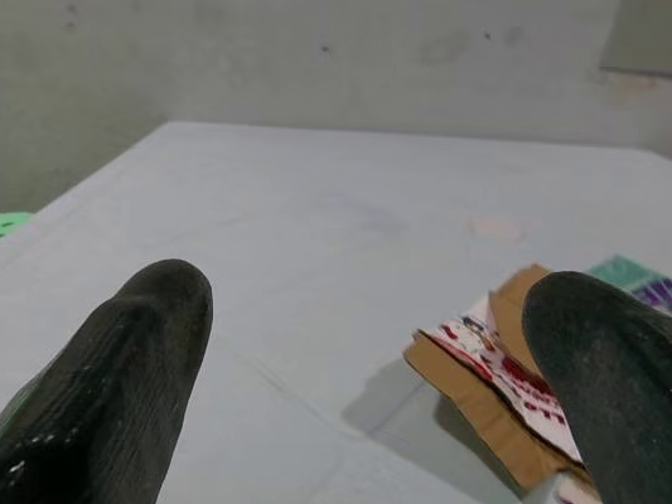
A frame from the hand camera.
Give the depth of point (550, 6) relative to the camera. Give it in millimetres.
roughly 820 millimetres
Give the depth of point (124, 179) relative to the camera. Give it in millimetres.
roughly 518 millimetres
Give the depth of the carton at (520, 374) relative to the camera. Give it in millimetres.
roughly 250 millimetres
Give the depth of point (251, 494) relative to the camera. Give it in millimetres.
roughly 190 millimetres
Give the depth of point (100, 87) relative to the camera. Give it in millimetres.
roughly 832 millimetres
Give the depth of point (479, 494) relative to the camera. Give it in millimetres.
roughly 197 millimetres
